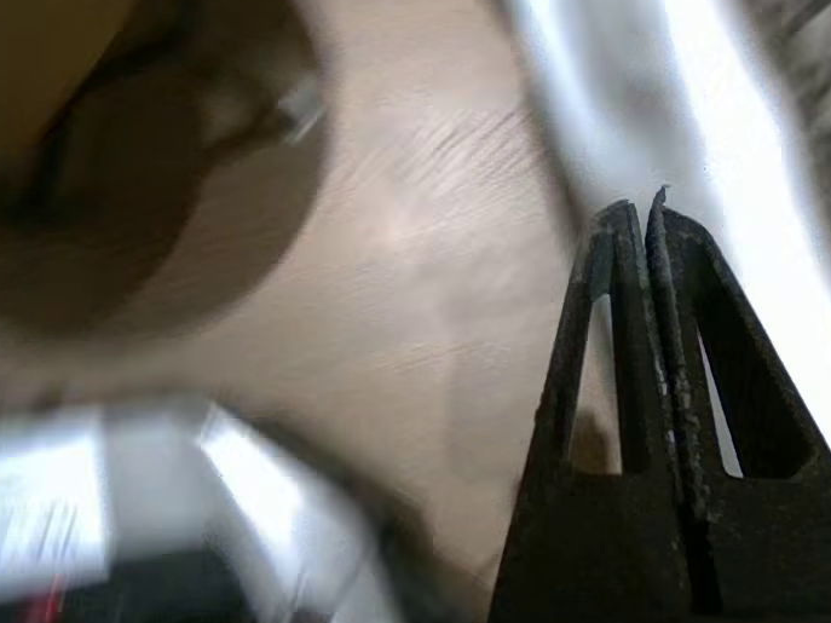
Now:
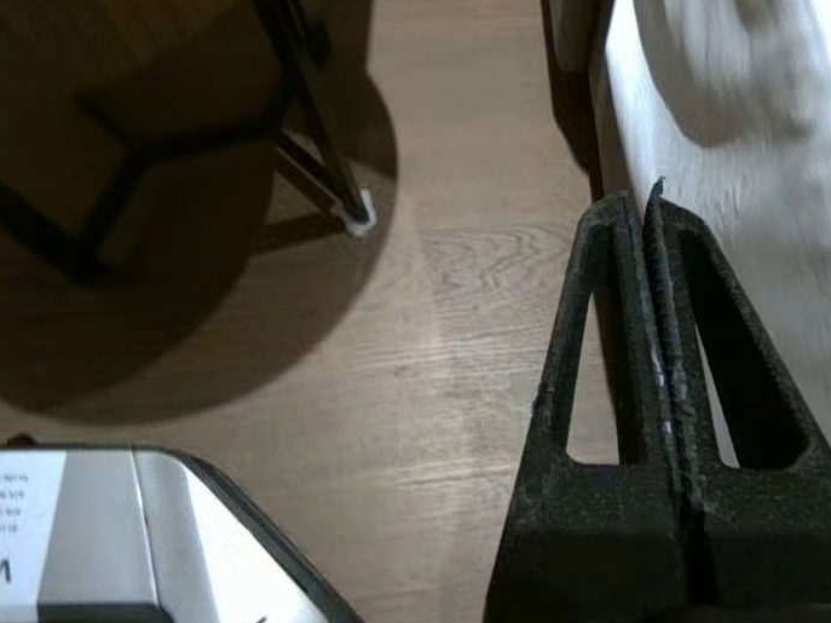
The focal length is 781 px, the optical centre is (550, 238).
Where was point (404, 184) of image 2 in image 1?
[330, 78]
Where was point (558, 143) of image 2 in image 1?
[480, 6]
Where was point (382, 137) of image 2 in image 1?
[297, 31]
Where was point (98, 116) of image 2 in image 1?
hidden
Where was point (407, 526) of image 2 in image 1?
[405, 398]
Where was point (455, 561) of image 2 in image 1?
[452, 420]
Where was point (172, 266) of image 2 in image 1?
[129, 200]
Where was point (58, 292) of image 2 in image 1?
[28, 243]
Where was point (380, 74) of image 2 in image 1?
out of view
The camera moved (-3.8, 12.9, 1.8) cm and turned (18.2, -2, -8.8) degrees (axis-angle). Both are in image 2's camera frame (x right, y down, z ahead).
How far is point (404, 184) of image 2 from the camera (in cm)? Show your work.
In image 1: (330, 78)
Lens distortion: small
With the camera's turn undone = (330, 78) rotated by (-18.2, 2, 8.8) degrees = (371, 299)
Disparity in y = 299 − 184 = 115 px
Pixels from centre = 299 − 238 = 61 px
Depth = (focal length × move down − pixels from centre × move ahead) / disparity = (781 × 12.9 − 61 × 1.8) / 115 = (10074.9 − 109.8) / 115 = 9965.1 / 115 = 86.7 cm
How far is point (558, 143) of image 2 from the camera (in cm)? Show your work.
In image 1: (480, 6)
Lens distortion: small
With the camera's turn undone = (480, 6) rotated by (-18.2, 2, 8.8) degrees = (526, 254)
Disparity in y = 254 − 143 = 111 px
Pixels from centre = 254 − 238 = 16 px
Depth = (focal length × move down − pixels from centre × move ahead) / disparity = (781 × 12.9 − 16 × 1.8) / 111 = (10074.9 − 28.8) / 111 = 10046.1 / 111 = 90.5 cm
